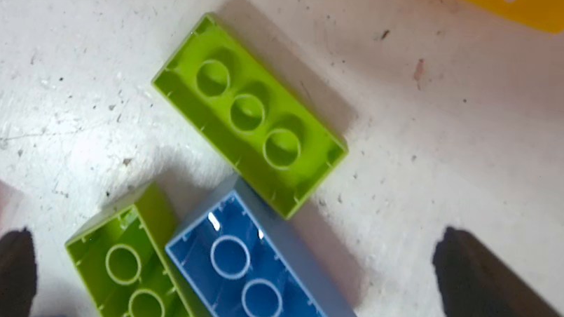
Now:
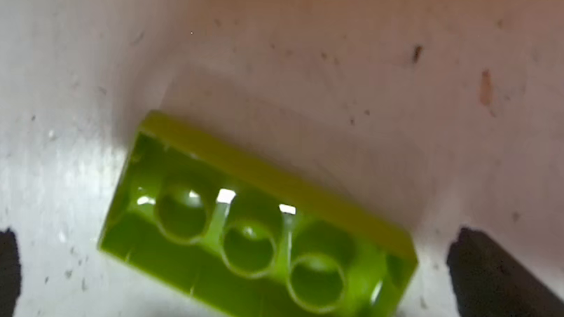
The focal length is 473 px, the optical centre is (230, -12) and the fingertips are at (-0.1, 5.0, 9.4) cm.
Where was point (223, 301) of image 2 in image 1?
[219, 143]
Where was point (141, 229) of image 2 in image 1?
[180, 84]
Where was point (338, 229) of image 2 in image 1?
[303, 123]
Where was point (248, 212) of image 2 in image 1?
[252, 93]
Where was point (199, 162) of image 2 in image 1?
[232, 52]
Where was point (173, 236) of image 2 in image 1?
[200, 93]
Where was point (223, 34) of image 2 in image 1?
out of view
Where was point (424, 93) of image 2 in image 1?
[381, 61]
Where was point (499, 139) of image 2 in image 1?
[417, 104]
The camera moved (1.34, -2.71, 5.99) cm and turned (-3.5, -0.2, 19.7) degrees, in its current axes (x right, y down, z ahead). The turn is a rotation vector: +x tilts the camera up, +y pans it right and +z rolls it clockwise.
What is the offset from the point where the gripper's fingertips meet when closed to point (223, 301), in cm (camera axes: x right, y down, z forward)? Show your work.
In image 1: (219, 143)
Lens distortion: small
Corrected for the turn = (219, 143) rotated by (3.5, 0.2, -19.7) degrees = (268, 107)
Parallax in y = 107 - 301 = -194 px
Pixels from centre = 107 - (-12) = 119 px
Depth = (focal length * move down - pixels from centre * move ahead) / parallax = (473 * (-2.71) - 119 * 5.99) / (-194) = (-1281.83 - 712.81) / (-194) = -1994.64 / (-194) = 10.3 cm
Right of the camera ≈ -0.1 cm
Down from the camera ≈ 6.4 cm
From the fingertips = (right, down, depth) - fingertips = (-0.1, 6.4, 10.3) - (-0.1, 5.0, 9.4) = (0.0, 1.4, 0.9) cm
Between the fingers? maybe
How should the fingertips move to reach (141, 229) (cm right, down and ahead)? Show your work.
In image 1: (180, 84)
Lens distortion: small
Corrected for the turn = (180, 84) rotated by (3.5, 0.2, -19.7) degrees = (212, 66)
Parallax in y = 66 - 229 = -163 px
Pixels from centre = 66 - (-12) = 78 px
Depth = (focal length * move down - pixels from centre * move ahead) / parallax = (473 * (-2.71) - 78 * 5.99) / (-163) = (-1281.83 - 467.22) / (-163) = -1749.05 / (-163) = 10.7 cm
Right of the camera ≈ -2.0 cm
Down from the camera ≈ 5.1 cm
From the fingertips = (right, down, depth) - fingertips = (-2.0, 5.1, 10.7) - (-0.1, 5.0, 9.4) = (-1.9, 0.1, 1.3) cm
Between the fingers? maybe
